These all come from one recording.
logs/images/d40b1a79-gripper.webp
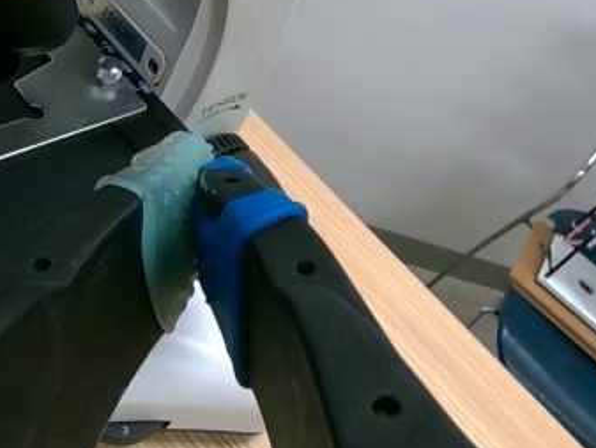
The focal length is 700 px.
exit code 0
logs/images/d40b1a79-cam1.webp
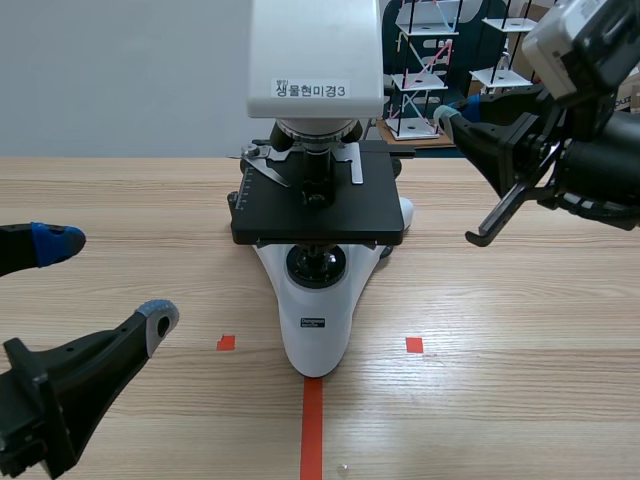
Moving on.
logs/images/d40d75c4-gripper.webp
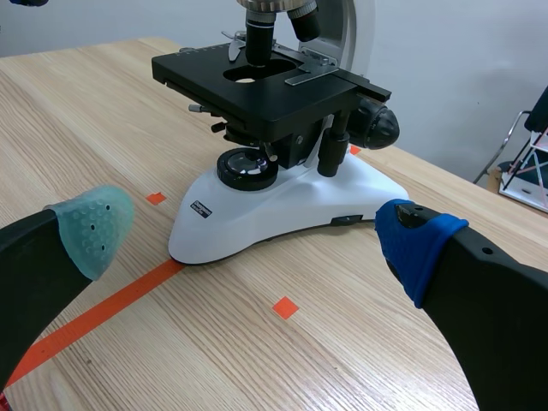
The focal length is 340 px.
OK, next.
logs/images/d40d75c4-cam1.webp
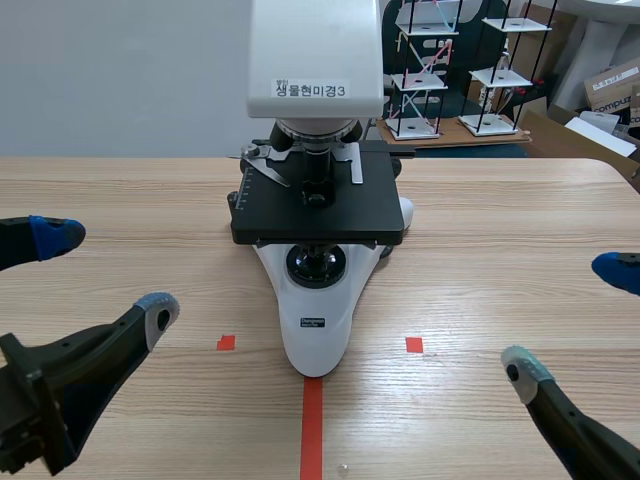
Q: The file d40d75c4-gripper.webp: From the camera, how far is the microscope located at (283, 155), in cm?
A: 34.8 centimetres
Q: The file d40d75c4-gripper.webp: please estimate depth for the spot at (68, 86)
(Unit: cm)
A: 61.9 centimetres
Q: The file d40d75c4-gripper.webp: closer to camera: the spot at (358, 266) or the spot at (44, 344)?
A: the spot at (44, 344)
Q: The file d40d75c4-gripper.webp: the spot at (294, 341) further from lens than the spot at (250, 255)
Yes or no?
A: no
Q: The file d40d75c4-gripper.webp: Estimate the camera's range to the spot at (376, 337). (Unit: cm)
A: 32.0 centimetres
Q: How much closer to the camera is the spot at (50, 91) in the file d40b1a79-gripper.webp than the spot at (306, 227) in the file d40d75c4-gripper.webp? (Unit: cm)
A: 20.1 centimetres
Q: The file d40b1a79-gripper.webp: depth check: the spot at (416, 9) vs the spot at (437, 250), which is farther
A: the spot at (437, 250)
